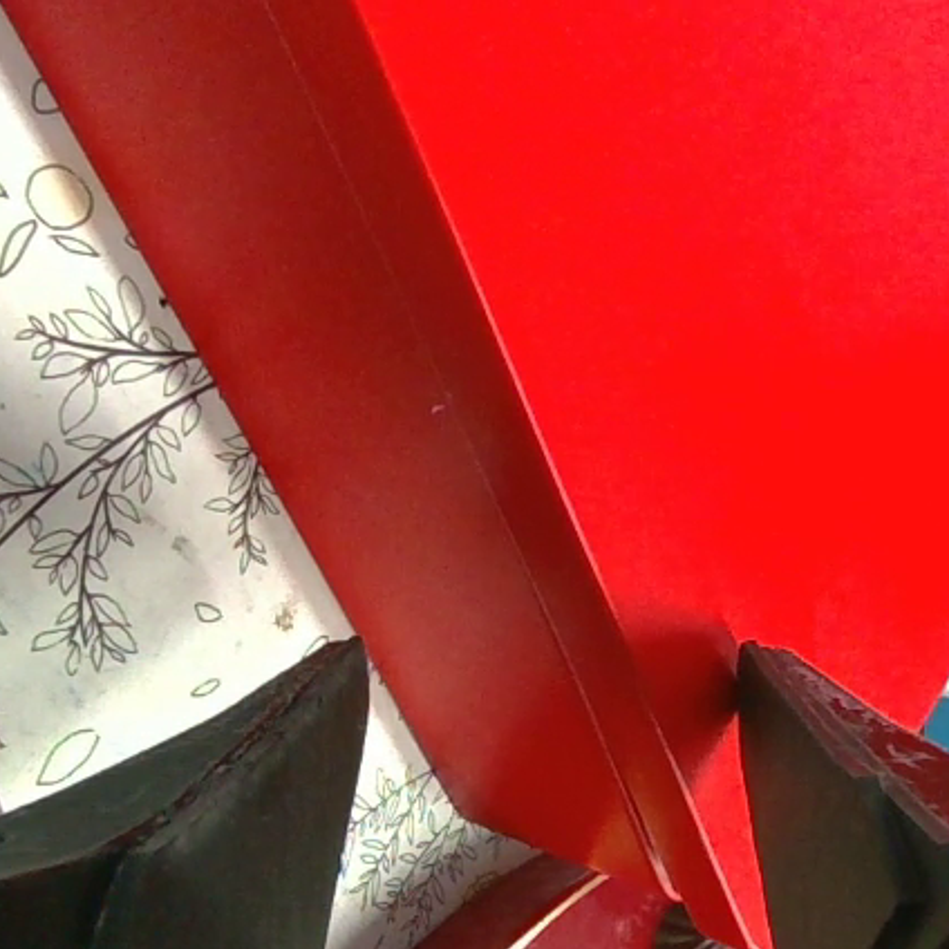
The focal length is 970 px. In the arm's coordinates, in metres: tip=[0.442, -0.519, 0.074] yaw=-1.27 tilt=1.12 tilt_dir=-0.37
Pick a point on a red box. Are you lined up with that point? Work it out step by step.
Red box: at (623, 267)
Spot straight below the gripper: (557, 668)
Gap right in the image: about -0.005 m (as if seen from straight overhead; perspective puts the point's pixel right of the landing spot)
Gap up in the image: about 0.058 m
Image right, in the arm's axes = (cos(yaw), sin(yaw)) = (cos(-1.27), sin(-1.27)) = (0.296, -0.955)
Image up, in the arm's axes = (-sin(yaw), cos(yaw)) = (0.955, 0.296)
Move = gap right * image right + gap up * image up = -0.005 * (0.296, -0.955) + 0.058 * (0.955, 0.296) = (0.054, 0.022) m
Target = tip + move = (0.442, -0.519) + (0.054, 0.022) = (0.496, -0.497) m
Distance to move = sqrt(0.054^2 + 0.022^2) = 0.058 m
Lined up (within 0.02 m)? 0.058 >= 0.02, so no
